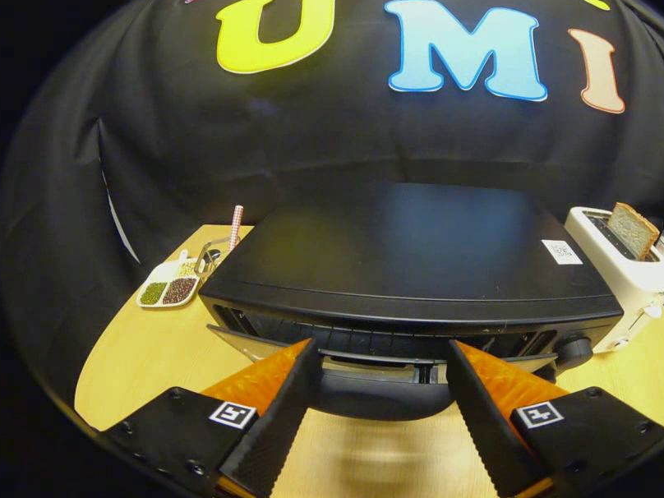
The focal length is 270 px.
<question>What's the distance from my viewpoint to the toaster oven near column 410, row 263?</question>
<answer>~184 mm</answer>
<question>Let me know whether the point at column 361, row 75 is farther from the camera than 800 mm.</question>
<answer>no</answer>
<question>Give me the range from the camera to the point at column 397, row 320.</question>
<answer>~141 mm</answer>
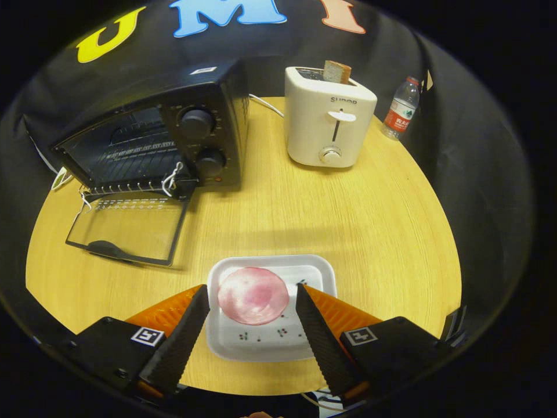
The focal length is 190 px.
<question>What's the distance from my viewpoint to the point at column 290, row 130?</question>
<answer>~278 mm</answer>
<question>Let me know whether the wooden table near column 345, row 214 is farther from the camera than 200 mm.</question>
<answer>yes</answer>
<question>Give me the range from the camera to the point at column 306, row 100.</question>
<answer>~211 mm</answer>
